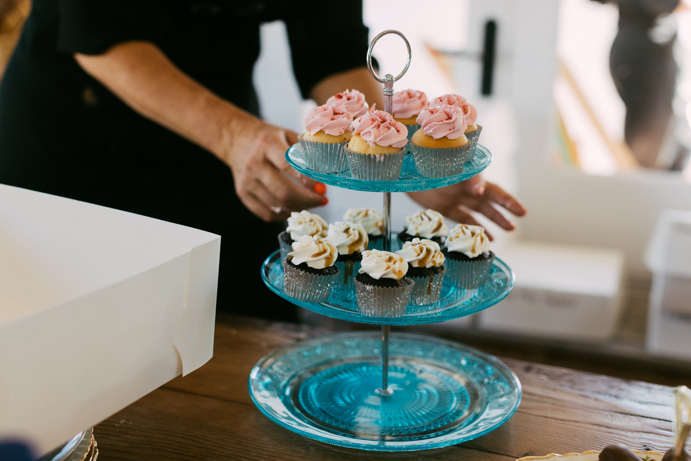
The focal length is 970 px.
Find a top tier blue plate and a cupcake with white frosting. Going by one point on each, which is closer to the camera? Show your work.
Top tier blue plate: pixel (398, 185), depth ≈ 93.8 cm
Cupcake with white frosting: pixel (347, 252), depth ≈ 105.2 cm
Compare the depths: 93.8 < 105.2
Answer: top tier blue plate
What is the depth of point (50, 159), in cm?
149.4
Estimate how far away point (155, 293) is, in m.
0.864
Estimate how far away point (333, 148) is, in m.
1.010
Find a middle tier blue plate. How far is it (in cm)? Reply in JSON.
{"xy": [415, 314], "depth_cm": 96.8}
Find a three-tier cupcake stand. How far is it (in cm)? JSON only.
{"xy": [384, 362], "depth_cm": 104.1}
